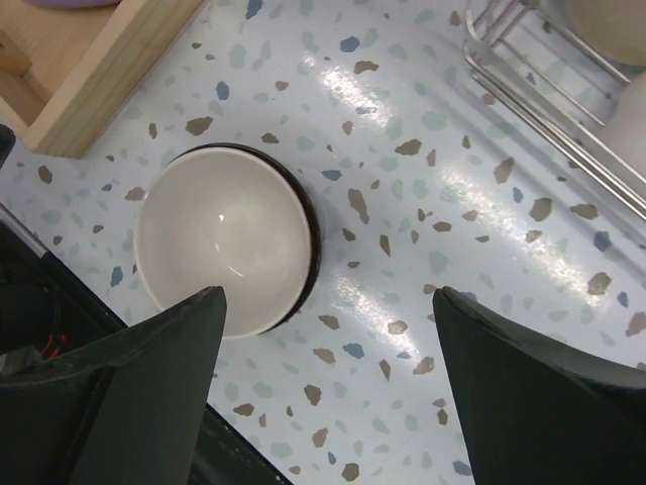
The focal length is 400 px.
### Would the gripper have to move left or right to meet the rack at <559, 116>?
Right, no doubt.

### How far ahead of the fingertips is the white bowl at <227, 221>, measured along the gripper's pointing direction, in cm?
The white bowl at <227, 221>: 12.4 centimetres.

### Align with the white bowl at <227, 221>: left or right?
Easy: left.

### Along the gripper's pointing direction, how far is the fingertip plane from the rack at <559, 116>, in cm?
17.6 centimetres ahead.

